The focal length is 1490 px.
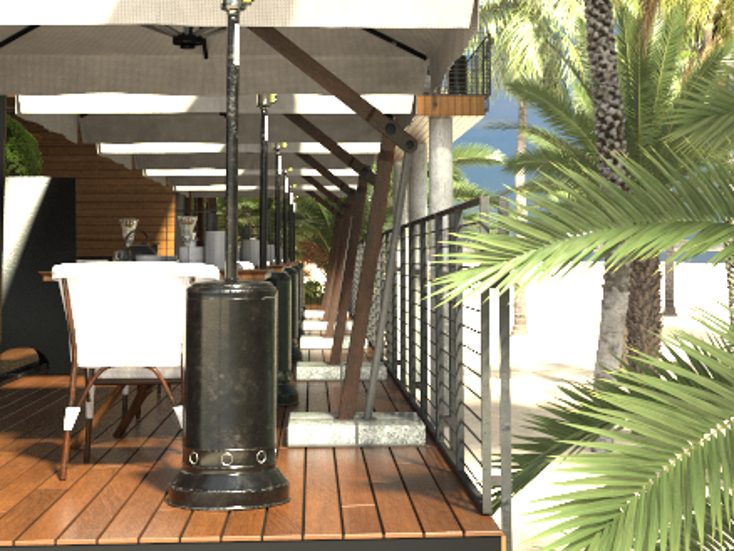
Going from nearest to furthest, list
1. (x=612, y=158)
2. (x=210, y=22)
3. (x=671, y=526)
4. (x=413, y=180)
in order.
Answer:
(x=671, y=526), (x=210, y=22), (x=612, y=158), (x=413, y=180)

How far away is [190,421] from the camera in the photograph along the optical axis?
4972 millimetres

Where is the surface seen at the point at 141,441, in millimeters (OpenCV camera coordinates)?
(-989, 720, 6726)

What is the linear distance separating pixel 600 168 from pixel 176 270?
1495cm

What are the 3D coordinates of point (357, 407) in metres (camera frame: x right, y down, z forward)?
(-0.05, 0.70, 8.09)

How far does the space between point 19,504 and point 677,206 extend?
2352 millimetres

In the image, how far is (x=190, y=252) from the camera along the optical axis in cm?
658

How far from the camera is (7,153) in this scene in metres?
16.6

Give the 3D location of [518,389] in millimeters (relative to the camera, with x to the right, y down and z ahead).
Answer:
(2953, 2191, 29207)

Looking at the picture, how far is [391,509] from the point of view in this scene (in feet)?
15.9

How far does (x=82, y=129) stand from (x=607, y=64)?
10.2m

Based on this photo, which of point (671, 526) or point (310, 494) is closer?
point (671, 526)

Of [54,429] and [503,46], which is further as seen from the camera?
[503,46]

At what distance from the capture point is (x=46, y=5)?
216 inches

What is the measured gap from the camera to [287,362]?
27.3ft

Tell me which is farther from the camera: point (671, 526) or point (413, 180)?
point (413, 180)

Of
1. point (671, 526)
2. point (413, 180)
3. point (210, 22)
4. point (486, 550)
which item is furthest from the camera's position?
point (413, 180)

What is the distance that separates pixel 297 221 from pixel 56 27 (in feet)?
98.3

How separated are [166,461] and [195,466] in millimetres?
1141

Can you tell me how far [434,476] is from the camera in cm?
557

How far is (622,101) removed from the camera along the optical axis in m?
21.6

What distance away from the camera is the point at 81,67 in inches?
309

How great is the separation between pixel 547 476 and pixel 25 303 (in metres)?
8.50
